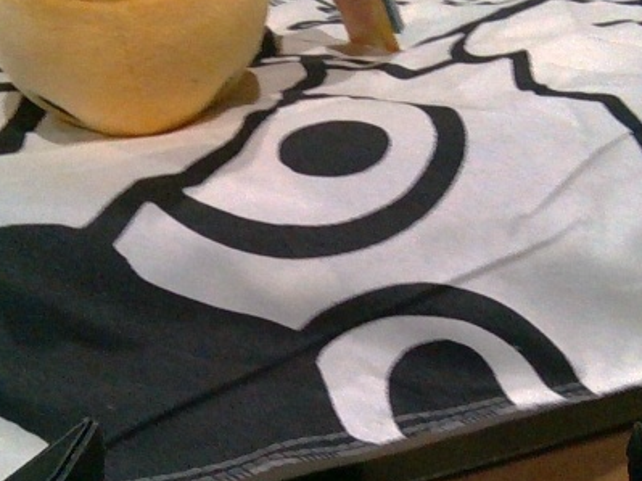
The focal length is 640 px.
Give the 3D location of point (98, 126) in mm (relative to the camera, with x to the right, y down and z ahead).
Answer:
(-76, -39, 222)

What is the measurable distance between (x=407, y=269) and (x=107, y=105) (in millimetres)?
116

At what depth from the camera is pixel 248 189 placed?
0.610 ft

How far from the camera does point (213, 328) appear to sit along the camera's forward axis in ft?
0.528

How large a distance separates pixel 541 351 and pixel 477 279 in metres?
0.026

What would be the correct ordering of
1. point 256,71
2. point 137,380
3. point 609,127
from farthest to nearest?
point 256,71, point 609,127, point 137,380

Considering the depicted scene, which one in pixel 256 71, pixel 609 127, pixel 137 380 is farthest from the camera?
pixel 256 71

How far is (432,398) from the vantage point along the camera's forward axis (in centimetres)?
16.1

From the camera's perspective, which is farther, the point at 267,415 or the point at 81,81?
the point at 81,81

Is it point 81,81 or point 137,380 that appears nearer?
point 137,380

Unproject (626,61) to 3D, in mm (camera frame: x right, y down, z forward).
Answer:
(111, -65, 241)

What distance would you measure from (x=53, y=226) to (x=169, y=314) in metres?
0.042

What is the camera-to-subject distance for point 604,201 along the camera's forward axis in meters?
0.185

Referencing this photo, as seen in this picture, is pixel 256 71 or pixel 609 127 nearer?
pixel 609 127

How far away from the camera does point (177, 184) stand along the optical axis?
0.186 meters

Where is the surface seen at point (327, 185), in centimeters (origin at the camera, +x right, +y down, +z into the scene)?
(0.2, -1.5, 18.8)

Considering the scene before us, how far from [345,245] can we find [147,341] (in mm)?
58

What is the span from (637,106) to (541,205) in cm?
6.0

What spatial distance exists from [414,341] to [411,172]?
0.053m

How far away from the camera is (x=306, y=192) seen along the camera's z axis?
0.186 meters

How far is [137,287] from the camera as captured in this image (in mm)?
164

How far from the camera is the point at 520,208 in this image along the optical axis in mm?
183

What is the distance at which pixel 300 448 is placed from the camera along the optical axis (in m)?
0.150
